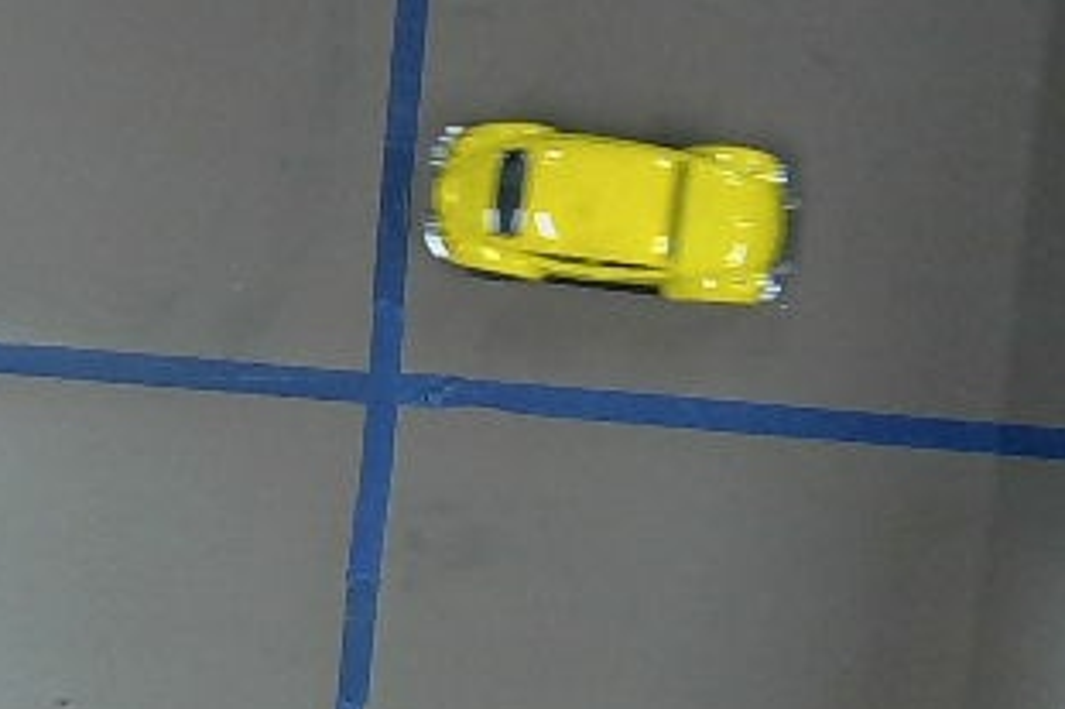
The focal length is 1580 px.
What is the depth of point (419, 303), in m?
0.504
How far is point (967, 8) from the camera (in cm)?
49.7
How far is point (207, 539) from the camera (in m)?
0.510
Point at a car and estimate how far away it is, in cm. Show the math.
Position in the image: (532, 200)
Edges: (431, 193), (789, 231)
Size in pixels = √((789 - 431)² + (231 - 193)²) = 360 px
True size ≈ 11.2 cm
Depth = focal length · true size / size in pixels = 1580 · 11.2 / 360 = 49.2 cm
